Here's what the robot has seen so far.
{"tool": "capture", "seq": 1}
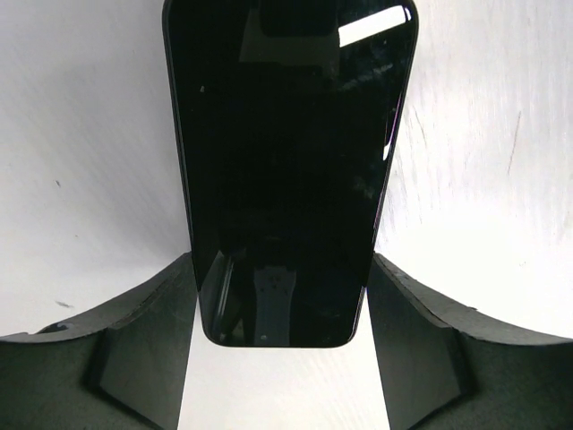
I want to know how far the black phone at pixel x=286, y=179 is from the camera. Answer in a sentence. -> From the viewpoint of this photo, the black phone at pixel x=286, y=179 is 12 cm away.
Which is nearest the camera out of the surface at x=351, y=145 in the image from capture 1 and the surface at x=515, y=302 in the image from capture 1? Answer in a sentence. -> Comparing the surface at x=351, y=145 in the image from capture 1 and the surface at x=515, y=302 in the image from capture 1, the smaller distance from the camera belongs to the surface at x=351, y=145 in the image from capture 1.
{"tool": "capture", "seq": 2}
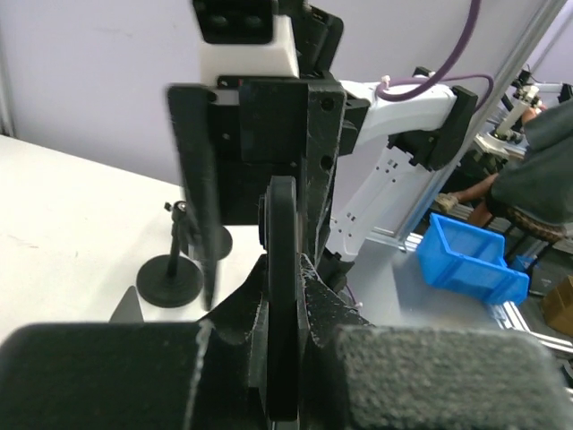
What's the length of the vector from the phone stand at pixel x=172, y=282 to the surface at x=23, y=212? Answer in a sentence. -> Measured point to point, the phone stand at pixel x=172, y=282 and the surface at x=23, y=212 are 32 cm apart.
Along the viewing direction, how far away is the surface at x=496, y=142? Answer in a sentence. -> The distance from the camera to the surface at x=496, y=142 is 222 cm.
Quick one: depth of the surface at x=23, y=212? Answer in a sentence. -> From the viewpoint of this photo, the surface at x=23, y=212 is 64 cm away.
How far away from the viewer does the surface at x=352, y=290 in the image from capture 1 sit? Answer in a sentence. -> The range from the camera to the surface at x=352, y=290 in the image from capture 1 is 14 cm.
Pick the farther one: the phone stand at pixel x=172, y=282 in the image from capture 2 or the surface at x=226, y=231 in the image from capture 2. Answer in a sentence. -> Of the phone stand at pixel x=172, y=282 in the image from capture 2 and the surface at x=226, y=231 in the image from capture 2, the more remote from the camera is the surface at x=226, y=231 in the image from capture 2.
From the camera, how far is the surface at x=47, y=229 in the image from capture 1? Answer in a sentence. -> The camera sees the surface at x=47, y=229 in the image from capture 1 at a depth of 14 cm.
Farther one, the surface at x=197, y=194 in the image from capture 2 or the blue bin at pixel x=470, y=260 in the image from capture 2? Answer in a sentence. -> Measured from the camera, the farther of the surface at x=197, y=194 in the image from capture 2 and the blue bin at pixel x=470, y=260 in the image from capture 2 is the blue bin at pixel x=470, y=260 in the image from capture 2.
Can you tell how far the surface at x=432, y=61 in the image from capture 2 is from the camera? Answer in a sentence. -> The depth of the surface at x=432, y=61 in the image from capture 2 is 69 cm.
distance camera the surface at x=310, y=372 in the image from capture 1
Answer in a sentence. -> The surface at x=310, y=372 in the image from capture 1 appears at a camera distance of 20 cm.
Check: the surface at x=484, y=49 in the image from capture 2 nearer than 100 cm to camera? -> yes
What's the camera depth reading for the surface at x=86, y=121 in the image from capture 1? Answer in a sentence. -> The picture puts the surface at x=86, y=121 in the image from capture 1 at a depth of 12 cm.
